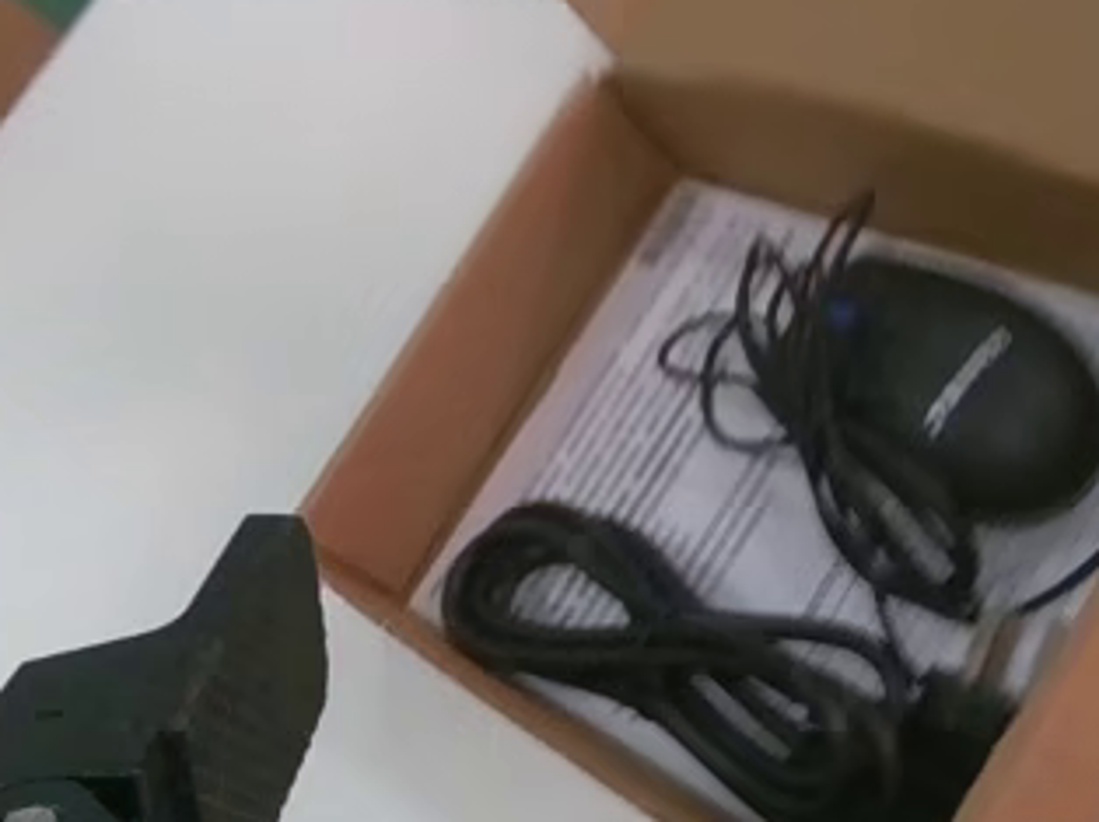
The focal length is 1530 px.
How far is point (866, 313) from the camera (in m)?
0.38
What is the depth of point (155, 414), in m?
0.57
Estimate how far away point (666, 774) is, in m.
0.39
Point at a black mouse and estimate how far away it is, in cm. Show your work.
Location: (971, 383)
Opposite edges: (903, 444), (1027, 306)
Apparent size = sqrt((1027 - 903)**2 + (444 - 306)**2) = 186 px
Actual size ~ 4.4 cm
Depth = focal length * actual size / apparent size = 1530 * 4.4 / 186 = 36.2 cm
